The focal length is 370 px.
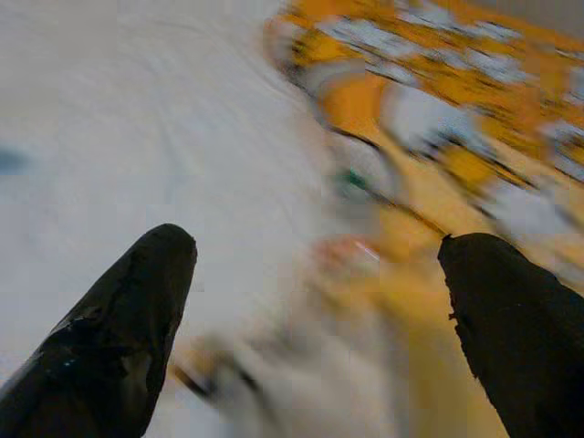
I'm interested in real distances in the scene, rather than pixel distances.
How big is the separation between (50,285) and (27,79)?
285mm

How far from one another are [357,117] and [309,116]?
0.263 ft

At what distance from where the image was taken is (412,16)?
2.494 feet

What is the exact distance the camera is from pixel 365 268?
26.6 centimetres

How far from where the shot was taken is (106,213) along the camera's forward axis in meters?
0.298

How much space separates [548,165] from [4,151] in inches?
20.31

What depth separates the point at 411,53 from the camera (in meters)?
0.609

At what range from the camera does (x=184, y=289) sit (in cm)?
9.3

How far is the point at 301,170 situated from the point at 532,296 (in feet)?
1.012

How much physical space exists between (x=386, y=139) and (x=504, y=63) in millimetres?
471

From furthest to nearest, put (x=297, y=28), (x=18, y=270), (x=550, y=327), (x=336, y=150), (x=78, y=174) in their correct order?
(x=297, y=28)
(x=336, y=150)
(x=78, y=174)
(x=18, y=270)
(x=550, y=327)

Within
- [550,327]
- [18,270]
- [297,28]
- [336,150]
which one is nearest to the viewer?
[550,327]

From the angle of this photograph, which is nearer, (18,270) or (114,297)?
(114,297)

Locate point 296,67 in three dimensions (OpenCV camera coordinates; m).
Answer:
(0.006, -0.205, 0.511)

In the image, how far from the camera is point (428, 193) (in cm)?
30.2

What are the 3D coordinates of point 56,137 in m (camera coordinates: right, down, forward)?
(-0.226, -0.075, 0.350)

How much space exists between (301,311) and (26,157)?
0.279m

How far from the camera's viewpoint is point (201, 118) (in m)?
0.410

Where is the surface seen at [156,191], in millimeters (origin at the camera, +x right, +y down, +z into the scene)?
(-119, -21, 323)

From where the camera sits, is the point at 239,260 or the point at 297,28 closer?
the point at 239,260

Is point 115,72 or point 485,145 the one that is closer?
point 485,145

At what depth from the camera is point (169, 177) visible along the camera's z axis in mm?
337

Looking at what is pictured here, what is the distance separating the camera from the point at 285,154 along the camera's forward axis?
1.265 ft
